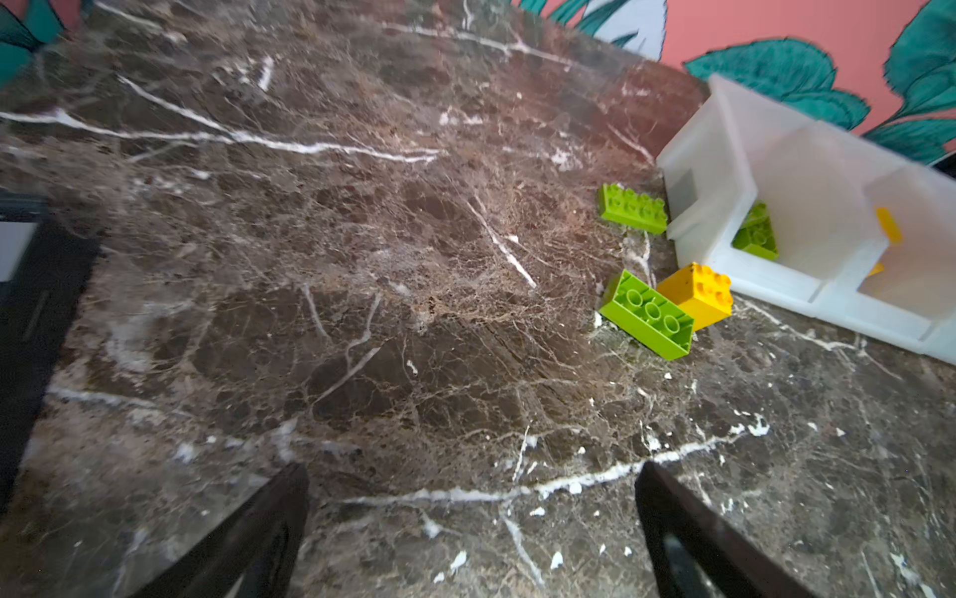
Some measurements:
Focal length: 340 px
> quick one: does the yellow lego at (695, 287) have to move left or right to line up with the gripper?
left
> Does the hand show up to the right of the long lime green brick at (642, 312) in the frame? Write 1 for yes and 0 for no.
0
